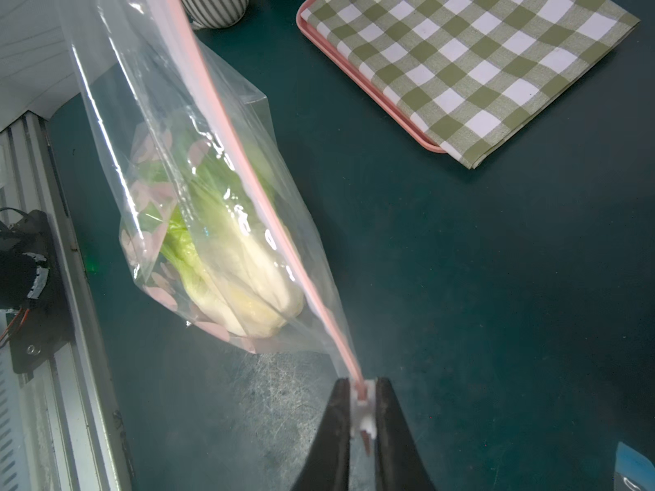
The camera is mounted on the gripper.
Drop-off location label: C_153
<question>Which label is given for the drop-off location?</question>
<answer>The drop-off location label is C_153.</answer>
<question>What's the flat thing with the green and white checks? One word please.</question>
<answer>Cloth</answer>
<question>Can you tell me which is farther away, the point at [280, 359] or the spot at [362, 399]?</question>
<answer>the point at [280, 359]</answer>
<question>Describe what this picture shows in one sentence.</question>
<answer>A gripper holds the corner of a clear zip bag with a leafy green and white vegetable inside, over a dark green surface with a checked cloth on a pink tray.</answer>
<question>distance camera the point at [561, 404]
No need to be exact.</question>
<answer>20 cm</answer>
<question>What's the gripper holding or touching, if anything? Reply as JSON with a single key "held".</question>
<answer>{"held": "zip bag"}</answer>
<question>Do you think the point at [616, 273] or the point at [550, 82] is closer to the camera?</question>
<answer>the point at [616, 273]</answer>
<question>For the point at [502, 331] and the point at [353, 251], which is farther from the camera?</question>
<answer>the point at [353, 251]</answer>
